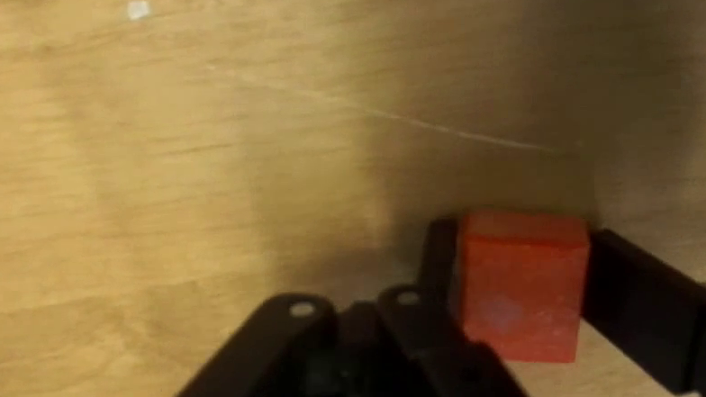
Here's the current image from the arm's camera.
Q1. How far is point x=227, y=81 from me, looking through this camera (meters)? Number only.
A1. 0.158

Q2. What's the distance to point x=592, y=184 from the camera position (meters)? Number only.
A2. 0.156

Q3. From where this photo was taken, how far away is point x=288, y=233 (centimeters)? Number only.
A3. 17.1

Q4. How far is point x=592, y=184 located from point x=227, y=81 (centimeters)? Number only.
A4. 9.0

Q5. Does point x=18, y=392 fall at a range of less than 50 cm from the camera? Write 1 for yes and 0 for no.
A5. 1

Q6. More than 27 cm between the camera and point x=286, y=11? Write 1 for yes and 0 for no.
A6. 0

